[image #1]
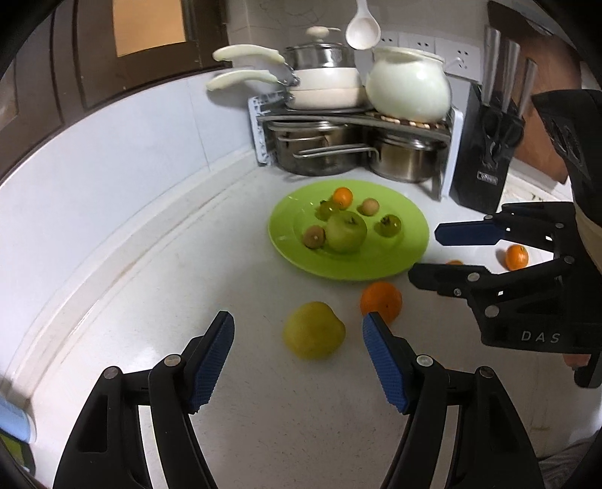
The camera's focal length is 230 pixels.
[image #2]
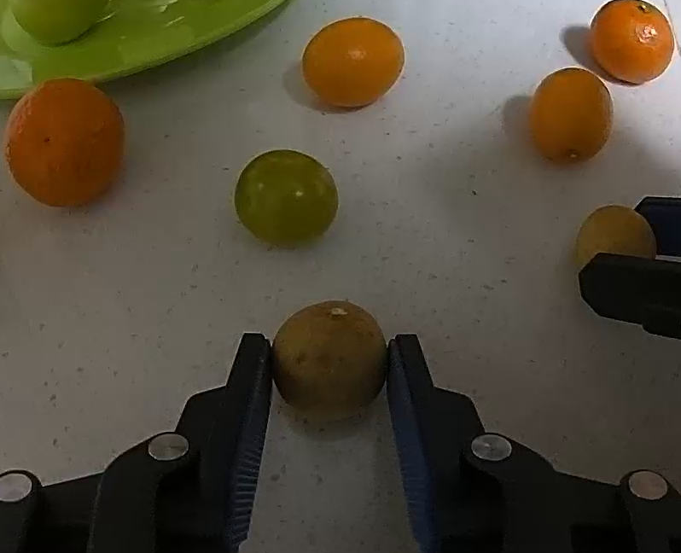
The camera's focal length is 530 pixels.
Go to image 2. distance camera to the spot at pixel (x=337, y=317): 11.8 centimeters
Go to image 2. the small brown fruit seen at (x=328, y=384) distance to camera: 11.2 centimeters
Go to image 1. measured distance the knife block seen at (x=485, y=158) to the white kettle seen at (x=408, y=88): 17.7 centimeters
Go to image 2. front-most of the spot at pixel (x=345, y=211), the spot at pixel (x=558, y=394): the spot at pixel (x=558, y=394)
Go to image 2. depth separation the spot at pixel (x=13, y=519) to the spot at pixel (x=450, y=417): 3.2 centimeters
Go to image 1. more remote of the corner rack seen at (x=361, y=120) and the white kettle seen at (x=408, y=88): the corner rack
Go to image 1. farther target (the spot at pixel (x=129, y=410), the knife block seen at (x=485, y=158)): the knife block seen at (x=485, y=158)
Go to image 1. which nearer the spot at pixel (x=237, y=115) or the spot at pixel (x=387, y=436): the spot at pixel (x=387, y=436)
